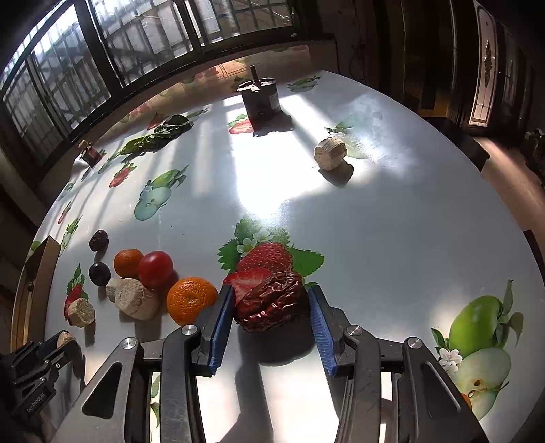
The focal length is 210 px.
Distance between point <179, 286> and point <420, 277> please
Measure in metres. Number only. Answer: 0.161
Quick sanity check: point <187, 235> more than 0.08 m out from the camera? Answer: Yes.
What's the camera depth reading for point <394, 115> in metres? Number only. Answer: 0.175
At what distance from the camera does point <246, 312> appear in metres? Number only. Answer: 0.102
